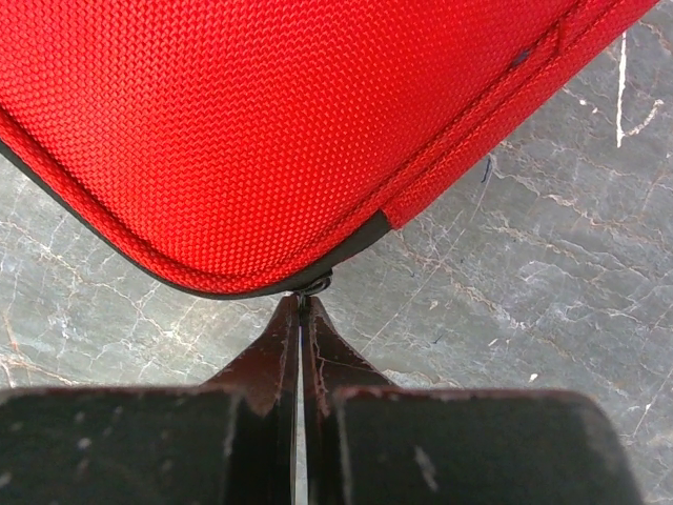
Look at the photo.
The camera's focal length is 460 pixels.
Depth-wise, how much farther is the surface at [154, 98] than the surface at [355, 420]? Answer: 6.1 centimetres
What's the depth of the surface at [307, 114] in this frame? Answer: 10.0 centimetres
Estimate depth: the surface at [384, 47]. Answer: 9.8 centimetres
What is the true 3D distance from the surface at [355, 420] to the surface at [505, 31]? Answer: 10.0 centimetres
Find the depth of the surface at [78, 137]. Answer: 9.6 centimetres
So how far away from us is the surface at [444, 61] in this picture? Answer: 10.2 centimetres
I want to know how far the surface at [505, 31] is from the camera. Answer: 10.4 centimetres
